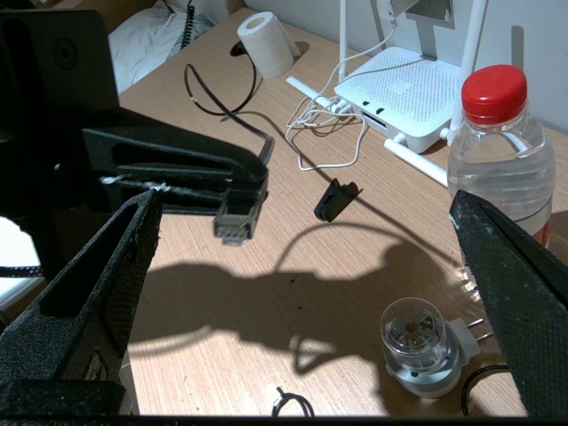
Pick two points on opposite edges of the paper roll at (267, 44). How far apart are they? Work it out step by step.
Actual span ≈ 8.2 cm
Endpoints: (249, 55), (287, 32)
Apparent span = √((287 − 249)² + (55 − 32)²) = 44 px
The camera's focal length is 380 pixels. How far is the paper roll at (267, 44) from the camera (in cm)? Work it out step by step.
Depth = focal length × actual span ÷ apparent span = 380 × 8.2 ÷ 44 = 70.8 cm
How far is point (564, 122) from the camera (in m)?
0.410
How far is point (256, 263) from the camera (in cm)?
46.4
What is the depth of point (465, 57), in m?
0.397
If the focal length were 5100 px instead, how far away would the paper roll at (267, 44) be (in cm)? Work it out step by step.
Depth = focal length × actual span ÷ apparent span = 5100 × 8.2 ÷ 44 = 950.5 cm
